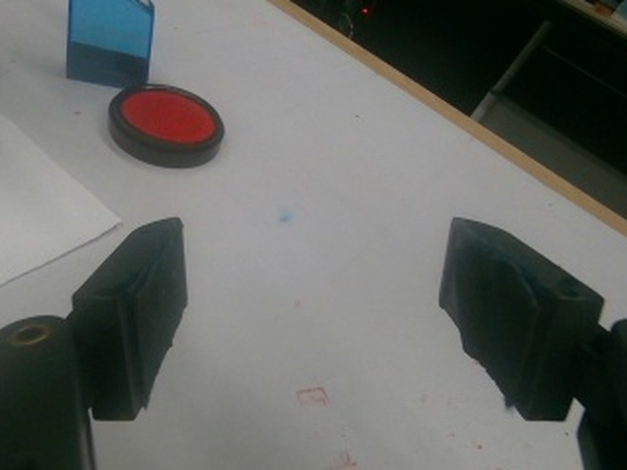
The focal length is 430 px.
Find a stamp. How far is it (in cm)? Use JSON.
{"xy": [110, 42], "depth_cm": 26.2}
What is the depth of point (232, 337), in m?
0.185
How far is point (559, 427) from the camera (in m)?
0.210
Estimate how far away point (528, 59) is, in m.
1.389
